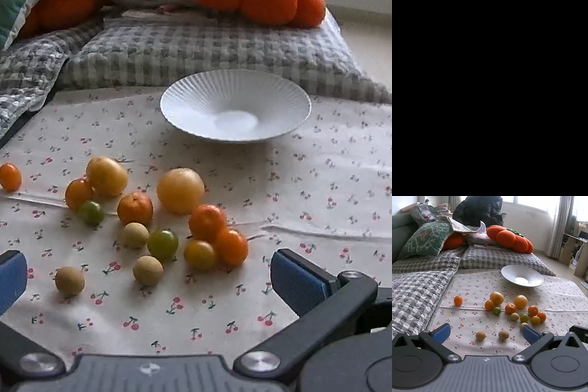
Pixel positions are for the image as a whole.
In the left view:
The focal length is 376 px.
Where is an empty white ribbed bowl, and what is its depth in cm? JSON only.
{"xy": [235, 106], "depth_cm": 56.2}
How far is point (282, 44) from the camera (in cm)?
62.1
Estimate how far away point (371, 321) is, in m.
0.077
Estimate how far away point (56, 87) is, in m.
0.706
